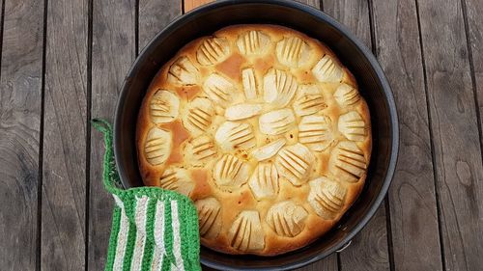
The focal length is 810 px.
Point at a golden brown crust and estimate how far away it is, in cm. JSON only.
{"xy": [229, 150], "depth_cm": 83.7}
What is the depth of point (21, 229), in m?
0.972
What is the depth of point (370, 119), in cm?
87.9
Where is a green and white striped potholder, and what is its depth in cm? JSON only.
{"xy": [149, 222], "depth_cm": 81.5}
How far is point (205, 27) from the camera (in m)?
0.881
